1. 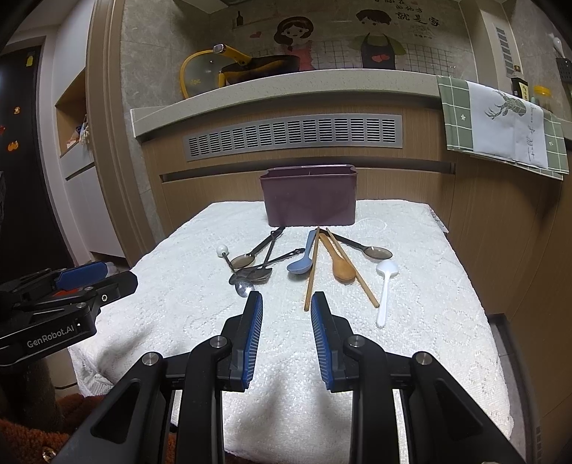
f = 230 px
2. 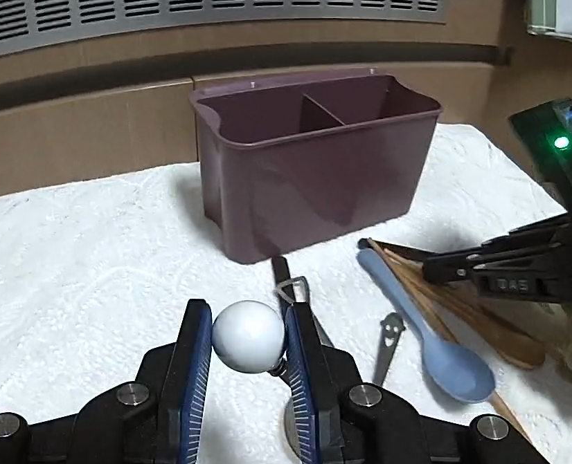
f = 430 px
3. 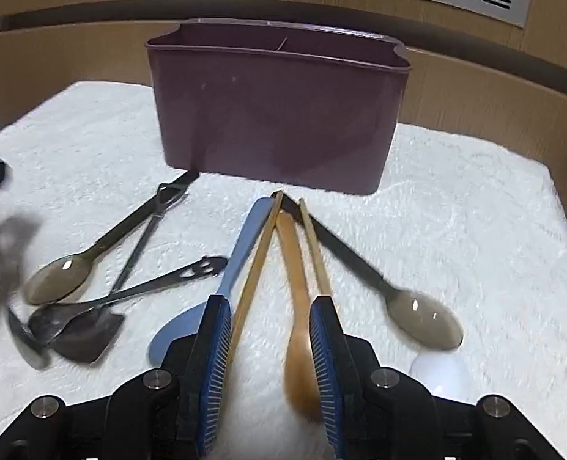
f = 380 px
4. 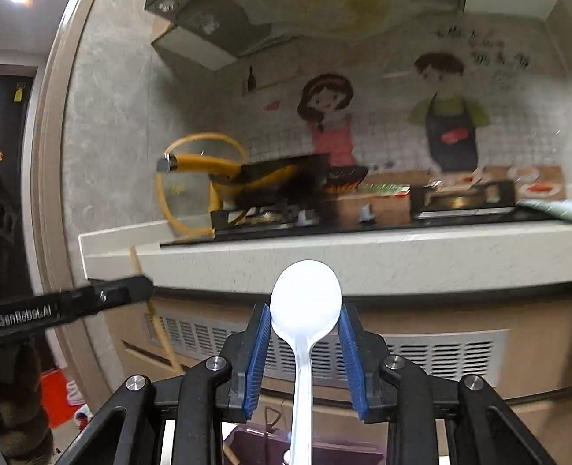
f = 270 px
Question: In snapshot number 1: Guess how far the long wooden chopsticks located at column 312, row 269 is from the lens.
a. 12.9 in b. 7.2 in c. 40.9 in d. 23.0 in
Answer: a.

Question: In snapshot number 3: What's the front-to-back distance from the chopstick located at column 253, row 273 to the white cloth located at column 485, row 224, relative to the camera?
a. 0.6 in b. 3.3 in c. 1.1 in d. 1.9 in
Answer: d.

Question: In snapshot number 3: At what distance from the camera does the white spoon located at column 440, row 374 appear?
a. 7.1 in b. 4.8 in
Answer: a.

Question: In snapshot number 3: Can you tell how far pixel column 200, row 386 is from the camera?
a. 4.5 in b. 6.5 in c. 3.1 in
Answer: c.

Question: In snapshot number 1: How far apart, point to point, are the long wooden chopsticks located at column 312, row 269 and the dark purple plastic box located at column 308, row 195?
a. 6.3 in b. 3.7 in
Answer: a.

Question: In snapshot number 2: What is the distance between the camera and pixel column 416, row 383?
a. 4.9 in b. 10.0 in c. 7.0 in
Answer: b.

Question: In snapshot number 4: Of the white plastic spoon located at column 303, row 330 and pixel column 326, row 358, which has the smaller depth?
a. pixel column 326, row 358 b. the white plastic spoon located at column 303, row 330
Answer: b.

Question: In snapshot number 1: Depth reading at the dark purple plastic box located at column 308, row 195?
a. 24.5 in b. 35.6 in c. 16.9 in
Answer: c.

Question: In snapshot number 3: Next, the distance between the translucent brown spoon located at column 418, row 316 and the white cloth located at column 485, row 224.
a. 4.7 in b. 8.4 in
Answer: a.

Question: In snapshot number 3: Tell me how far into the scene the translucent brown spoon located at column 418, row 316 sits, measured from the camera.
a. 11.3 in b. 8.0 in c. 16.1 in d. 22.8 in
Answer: b.

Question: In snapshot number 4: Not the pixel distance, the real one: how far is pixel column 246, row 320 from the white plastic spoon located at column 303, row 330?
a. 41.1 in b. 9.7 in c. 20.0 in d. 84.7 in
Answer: b.

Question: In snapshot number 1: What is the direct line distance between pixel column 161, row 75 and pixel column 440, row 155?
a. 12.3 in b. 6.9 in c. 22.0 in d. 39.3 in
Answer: d.

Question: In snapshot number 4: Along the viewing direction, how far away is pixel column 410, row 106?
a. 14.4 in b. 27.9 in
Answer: b.

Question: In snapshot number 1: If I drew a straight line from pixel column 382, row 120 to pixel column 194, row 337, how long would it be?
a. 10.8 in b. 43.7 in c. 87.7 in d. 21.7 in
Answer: d.

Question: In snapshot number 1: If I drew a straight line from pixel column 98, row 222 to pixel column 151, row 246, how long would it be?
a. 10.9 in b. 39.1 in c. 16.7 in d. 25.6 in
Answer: b.

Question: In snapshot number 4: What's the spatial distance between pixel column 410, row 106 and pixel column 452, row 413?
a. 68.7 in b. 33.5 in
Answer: b.

